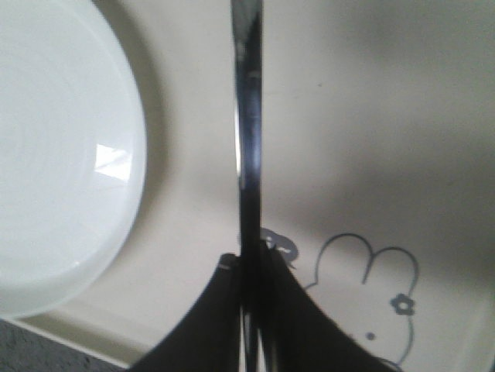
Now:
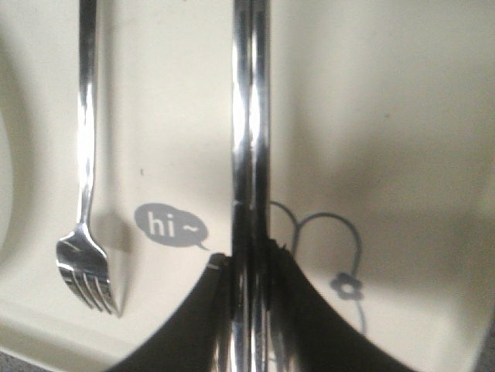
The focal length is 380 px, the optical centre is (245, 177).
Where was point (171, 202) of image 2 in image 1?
[272, 227]
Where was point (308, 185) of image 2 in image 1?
[384, 225]
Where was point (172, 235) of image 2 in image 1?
hidden
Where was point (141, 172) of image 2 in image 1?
hidden
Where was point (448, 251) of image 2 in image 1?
[478, 281]
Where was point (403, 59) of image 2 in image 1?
[461, 147]
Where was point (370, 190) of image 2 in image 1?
[429, 232]
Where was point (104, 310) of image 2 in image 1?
hidden
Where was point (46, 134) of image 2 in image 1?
[177, 163]
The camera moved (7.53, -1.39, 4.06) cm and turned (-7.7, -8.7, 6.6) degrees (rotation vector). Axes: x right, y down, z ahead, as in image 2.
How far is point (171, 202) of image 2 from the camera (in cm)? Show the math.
In image 1: (272, 227)
Lens distortion: small
Without the rotation = (272, 227) rotated by (7.7, 8.7, -6.6) degrees = (333, 169)
Disparity in x = 333 - 171 = 162 px
Pixels from centre = 333 - 245 = 88 px
Depth = (focal length * move right - pixels from centre * move ahead) / disparity = (380 * 7.53 - 88 * 4.06) / 162 = (2861.4 - 357.28) / 162 = 2504.12 / 162 = 15.5 cm
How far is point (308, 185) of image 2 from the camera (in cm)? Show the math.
In image 1: (384, 225)
Lens distortion: small
Without the rotation = (384, 225) rotated by (7.7, 8.7, -6.6) degrees = (455, 154)
Disparity in x = 455 - 308 = 147 px
Pixels from centre = 455 - 245 = 210 px
Depth = (focal length * move right - pixels from centre * move ahead) / disparity = (380 * 7.53 - 210 * 4.06) / 147 = (2861.4 - 852.6) / 147 = 2008.8 / 147 = 13.7 cm
